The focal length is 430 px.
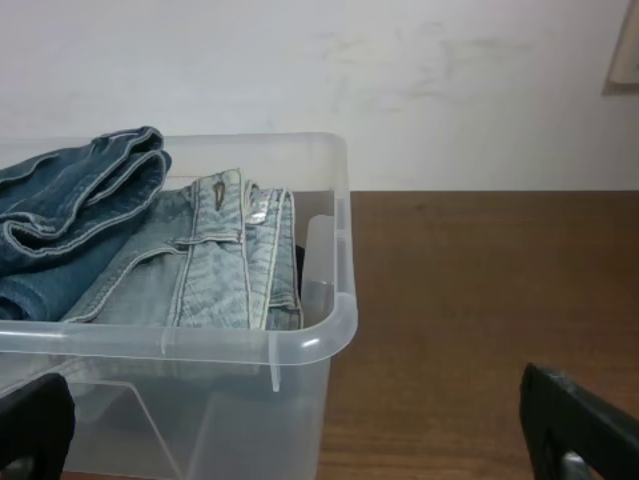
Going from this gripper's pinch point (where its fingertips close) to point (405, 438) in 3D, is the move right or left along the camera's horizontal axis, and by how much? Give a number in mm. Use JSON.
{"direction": "right", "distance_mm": 63}

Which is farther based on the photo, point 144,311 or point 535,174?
point 535,174

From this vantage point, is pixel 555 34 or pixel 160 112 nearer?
pixel 555 34

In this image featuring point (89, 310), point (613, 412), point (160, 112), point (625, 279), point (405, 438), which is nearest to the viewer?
point (613, 412)

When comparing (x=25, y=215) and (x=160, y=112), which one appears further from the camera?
(x=160, y=112)

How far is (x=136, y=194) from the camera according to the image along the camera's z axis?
303 mm

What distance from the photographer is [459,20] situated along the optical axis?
0.521 m

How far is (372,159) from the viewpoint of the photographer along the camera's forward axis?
1.987 feet

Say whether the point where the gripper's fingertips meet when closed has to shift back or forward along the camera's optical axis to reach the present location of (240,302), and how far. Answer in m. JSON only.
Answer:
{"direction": "forward", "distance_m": 0.141}

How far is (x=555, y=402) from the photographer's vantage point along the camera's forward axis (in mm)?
80

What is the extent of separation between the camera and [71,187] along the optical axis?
27.9 centimetres

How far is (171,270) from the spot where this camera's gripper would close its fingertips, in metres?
0.187

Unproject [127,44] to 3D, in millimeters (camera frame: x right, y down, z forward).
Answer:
(-250, -254, 537)

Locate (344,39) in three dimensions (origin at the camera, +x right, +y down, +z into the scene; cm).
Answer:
(2.9, -24.6, 53.3)

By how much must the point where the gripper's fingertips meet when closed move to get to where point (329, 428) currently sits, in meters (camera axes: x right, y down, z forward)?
(0.016, 0.089, 0.189)

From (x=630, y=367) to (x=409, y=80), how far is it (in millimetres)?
382

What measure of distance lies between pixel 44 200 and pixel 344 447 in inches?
9.97

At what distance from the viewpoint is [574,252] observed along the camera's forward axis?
0.476 metres

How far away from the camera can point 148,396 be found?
206 mm

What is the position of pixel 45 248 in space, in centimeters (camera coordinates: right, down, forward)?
(-15.8, 0.5, 23.4)

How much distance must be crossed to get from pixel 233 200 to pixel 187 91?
0.323m

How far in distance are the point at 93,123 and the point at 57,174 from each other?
0.309 meters

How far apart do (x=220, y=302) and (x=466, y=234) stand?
357mm

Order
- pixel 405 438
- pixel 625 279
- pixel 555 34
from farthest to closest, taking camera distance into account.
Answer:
pixel 555 34 → pixel 625 279 → pixel 405 438

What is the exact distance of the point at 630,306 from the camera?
399 mm

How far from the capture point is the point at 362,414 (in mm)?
295

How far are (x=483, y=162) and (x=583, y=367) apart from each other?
33.4 cm
